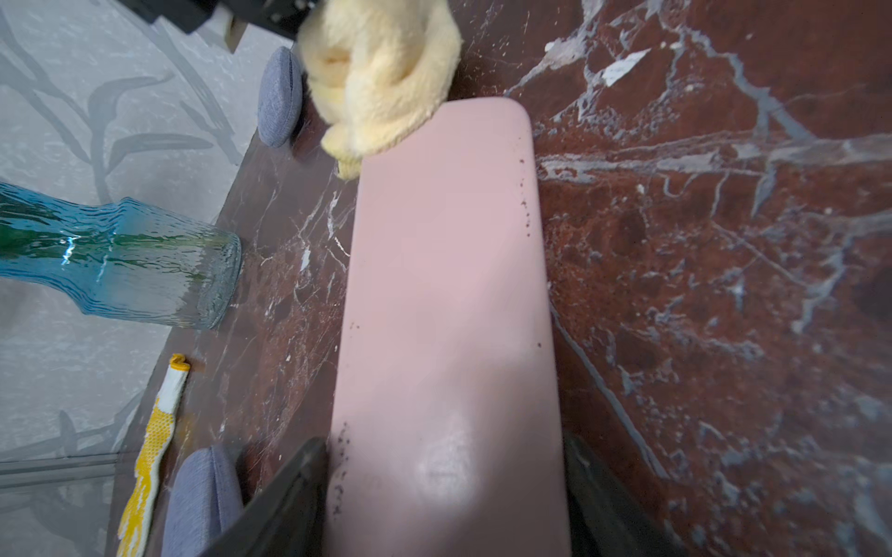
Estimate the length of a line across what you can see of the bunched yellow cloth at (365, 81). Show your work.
Physical span ≈ 7.2 cm
Edges: (311, 96), (460, 56)
Span in pixels = √((460 - 311)² + (96 - 56)²) = 154 px
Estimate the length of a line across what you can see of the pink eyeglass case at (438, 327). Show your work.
Physical span ≈ 6.5 cm
Edges: (342, 327), (551, 327)
Span in pixels = 551 - 342 = 209 px
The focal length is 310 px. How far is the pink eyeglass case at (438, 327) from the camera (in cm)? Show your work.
Distance from the camera = focal length · physical span / span in pixels = 310 · 6.5 / 209 = 9.6 cm
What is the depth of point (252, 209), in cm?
41.7
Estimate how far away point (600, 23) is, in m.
0.139
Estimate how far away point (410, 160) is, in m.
0.124
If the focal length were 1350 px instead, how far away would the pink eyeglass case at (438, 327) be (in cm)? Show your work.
Distance from the camera = focal length · physical span / span in pixels = 1350 · 6.5 / 209 = 42.0 cm
